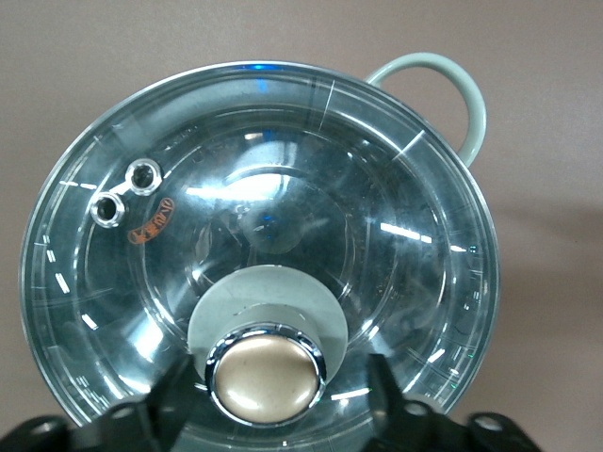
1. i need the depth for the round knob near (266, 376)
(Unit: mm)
131 mm
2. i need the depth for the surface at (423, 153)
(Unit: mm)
165 mm
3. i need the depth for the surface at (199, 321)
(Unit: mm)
151 mm
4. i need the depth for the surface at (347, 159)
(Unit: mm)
173 mm
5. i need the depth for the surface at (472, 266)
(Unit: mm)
181 mm
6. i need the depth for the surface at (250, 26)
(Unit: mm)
276 mm
